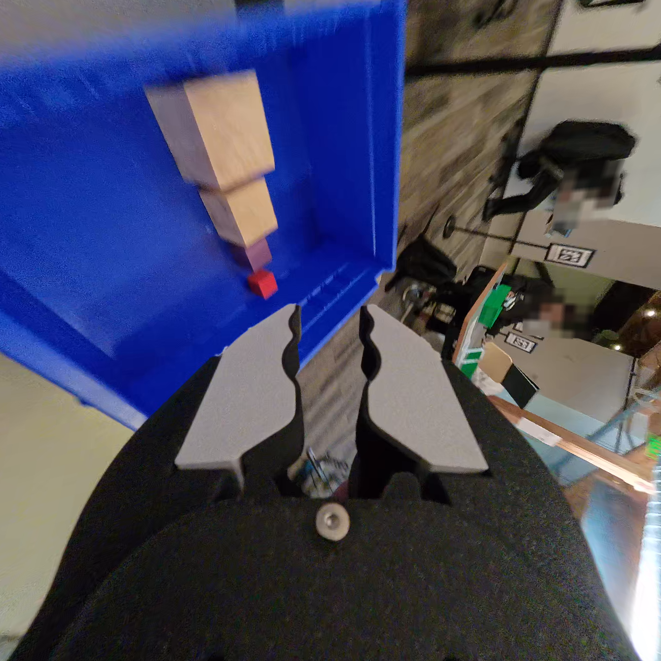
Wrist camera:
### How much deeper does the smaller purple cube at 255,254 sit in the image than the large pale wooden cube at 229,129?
The smaller purple cube at 255,254 is farther by 3.3in.

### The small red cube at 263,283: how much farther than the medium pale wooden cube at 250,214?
2.5in more distance.

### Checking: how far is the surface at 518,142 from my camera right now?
That's 133.7in.

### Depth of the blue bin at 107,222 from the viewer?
Somewhere near 7.5in.

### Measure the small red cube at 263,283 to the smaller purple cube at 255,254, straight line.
1.4in

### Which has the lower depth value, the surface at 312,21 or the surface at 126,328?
Looks like the surface at 312,21.

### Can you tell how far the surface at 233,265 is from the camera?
Looks like 11.0in.

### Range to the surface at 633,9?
About 93.0in.

